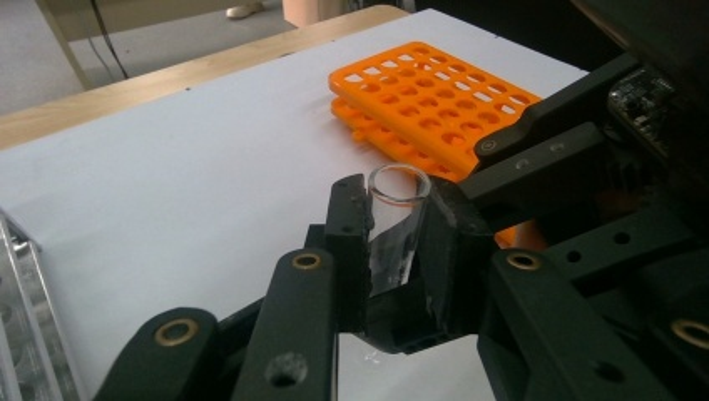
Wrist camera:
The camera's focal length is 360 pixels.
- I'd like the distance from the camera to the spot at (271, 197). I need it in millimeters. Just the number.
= 284
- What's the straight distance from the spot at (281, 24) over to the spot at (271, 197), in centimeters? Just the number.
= 206.1
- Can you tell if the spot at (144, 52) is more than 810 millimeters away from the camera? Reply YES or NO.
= YES
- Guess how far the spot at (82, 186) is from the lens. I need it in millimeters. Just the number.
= 286
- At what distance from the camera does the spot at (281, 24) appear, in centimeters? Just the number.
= 205.3
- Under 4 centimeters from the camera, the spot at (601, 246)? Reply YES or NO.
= NO
